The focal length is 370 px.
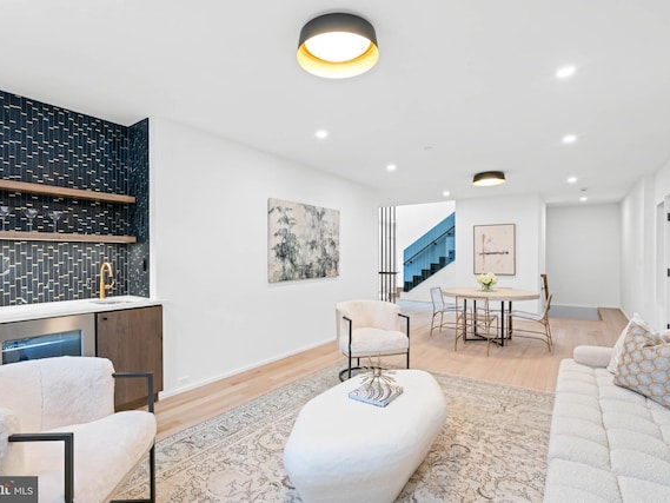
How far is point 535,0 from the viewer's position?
1.84 metres

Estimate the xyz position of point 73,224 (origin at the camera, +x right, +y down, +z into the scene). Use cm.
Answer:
(-234, -24, 326)

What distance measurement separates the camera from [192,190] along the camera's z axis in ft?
12.0

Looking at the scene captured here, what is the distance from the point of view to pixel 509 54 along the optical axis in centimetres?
233

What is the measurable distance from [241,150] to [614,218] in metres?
9.02

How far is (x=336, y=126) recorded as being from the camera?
11.9 feet

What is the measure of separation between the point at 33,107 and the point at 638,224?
829cm

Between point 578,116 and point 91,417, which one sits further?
point 578,116

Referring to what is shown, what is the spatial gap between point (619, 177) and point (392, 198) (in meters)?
3.88

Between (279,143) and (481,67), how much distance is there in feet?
7.58

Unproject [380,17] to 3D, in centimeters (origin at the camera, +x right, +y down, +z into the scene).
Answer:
(25, -127, 198)

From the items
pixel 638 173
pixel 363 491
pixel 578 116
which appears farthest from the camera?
pixel 638 173

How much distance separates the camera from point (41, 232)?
3023 mm

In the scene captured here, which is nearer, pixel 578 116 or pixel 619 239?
pixel 578 116

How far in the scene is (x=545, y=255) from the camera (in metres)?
9.38

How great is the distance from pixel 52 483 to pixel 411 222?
10846 mm

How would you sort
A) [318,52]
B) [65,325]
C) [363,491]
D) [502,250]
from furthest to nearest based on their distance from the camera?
1. [502,250]
2. [65,325]
3. [318,52]
4. [363,491]

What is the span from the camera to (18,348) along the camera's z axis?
2493 millimetres

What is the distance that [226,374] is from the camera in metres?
3.95

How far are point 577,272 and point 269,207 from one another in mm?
8433

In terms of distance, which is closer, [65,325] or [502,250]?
[65,325]

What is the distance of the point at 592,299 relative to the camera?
29.9 feet

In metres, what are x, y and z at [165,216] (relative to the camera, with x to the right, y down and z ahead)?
(-1.59, -0.33, 3.43)
